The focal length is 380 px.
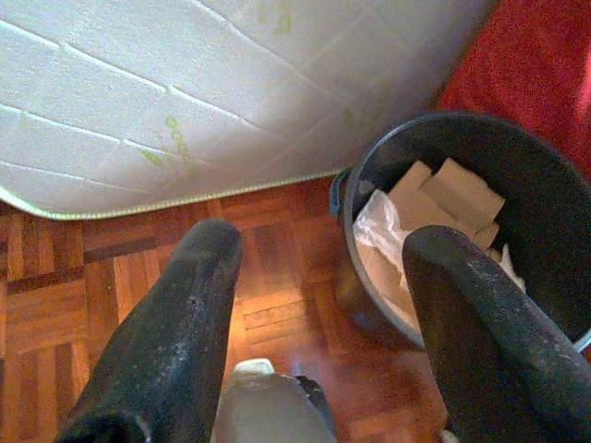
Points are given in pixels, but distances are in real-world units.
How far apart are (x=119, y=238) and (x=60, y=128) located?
255 mm

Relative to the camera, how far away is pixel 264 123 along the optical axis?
511 millimetres

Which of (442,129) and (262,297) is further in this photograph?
(262,297)

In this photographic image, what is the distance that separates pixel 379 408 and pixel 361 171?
38.2cm

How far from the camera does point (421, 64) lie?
1.593ft

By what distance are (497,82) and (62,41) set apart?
0.440 metres

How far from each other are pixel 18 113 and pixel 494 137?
52.9 centimetres

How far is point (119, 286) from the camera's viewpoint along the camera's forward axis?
23.77 inches

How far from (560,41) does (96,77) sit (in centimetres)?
44.4

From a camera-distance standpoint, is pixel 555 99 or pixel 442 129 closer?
pixel 555 99

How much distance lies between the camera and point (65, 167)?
0.482 m

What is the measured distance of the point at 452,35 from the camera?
1.471 feet

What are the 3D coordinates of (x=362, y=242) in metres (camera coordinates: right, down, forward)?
(0.086, 0.028, 0.498)

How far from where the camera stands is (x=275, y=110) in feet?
1.614

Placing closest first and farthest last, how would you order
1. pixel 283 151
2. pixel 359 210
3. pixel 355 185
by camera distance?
pixel 355 185 < pixel 359 210 < pixel 283 151

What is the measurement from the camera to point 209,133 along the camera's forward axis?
49.7 centimetres

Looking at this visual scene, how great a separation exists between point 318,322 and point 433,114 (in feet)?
1.196

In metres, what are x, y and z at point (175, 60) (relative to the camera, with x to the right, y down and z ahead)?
(-0.124, -0.164, 0.372)

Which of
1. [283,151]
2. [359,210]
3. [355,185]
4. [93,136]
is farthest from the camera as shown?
[283,151]

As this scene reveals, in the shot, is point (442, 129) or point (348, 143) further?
point (348, 143)

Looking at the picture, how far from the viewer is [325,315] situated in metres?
0.614

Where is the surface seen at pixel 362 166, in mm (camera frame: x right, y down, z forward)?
(68, -58, 390)

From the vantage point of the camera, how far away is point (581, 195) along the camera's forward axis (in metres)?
0.412
